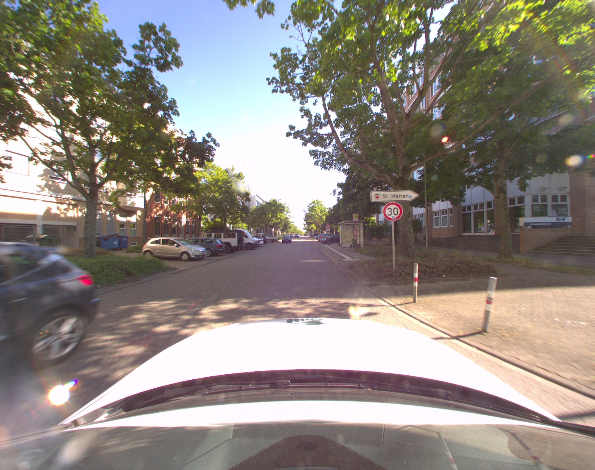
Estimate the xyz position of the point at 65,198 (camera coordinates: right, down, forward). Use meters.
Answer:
(-17.99, -2.63, 17.00)

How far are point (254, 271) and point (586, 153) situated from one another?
13396 millimetres

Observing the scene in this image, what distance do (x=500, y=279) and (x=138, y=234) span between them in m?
29.6

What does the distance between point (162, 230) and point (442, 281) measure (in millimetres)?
30965

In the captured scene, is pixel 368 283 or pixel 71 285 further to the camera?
pixel 368 283

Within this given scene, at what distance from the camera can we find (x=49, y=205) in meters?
16.1

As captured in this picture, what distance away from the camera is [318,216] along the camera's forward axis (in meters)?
67.9

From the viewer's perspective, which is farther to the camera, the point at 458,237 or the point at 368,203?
the point at 458,237

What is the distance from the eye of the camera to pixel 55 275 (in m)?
2.88

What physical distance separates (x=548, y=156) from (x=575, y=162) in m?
0.78

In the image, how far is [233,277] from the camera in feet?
26.6

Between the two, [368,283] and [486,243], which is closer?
[368,283]

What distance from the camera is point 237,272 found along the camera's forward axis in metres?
9.35

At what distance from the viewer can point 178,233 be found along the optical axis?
31.9m

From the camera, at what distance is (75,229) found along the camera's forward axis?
704 inches

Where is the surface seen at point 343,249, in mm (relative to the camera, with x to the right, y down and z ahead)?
(3511, 1342, 18772)

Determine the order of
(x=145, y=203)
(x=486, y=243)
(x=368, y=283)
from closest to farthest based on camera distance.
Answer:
(x=368, y=283) → (x=486, y=243) → (x=145, y=203)

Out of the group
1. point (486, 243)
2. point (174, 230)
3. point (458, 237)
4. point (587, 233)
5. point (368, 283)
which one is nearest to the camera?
point (368, 283)

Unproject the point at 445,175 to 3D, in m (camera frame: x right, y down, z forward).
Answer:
(8.58, -3.45, 13.31)

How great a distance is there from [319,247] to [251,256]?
12.5 meters

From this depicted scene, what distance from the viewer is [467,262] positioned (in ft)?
23.4

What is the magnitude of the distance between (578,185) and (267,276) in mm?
19211

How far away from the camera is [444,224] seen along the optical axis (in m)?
27.9
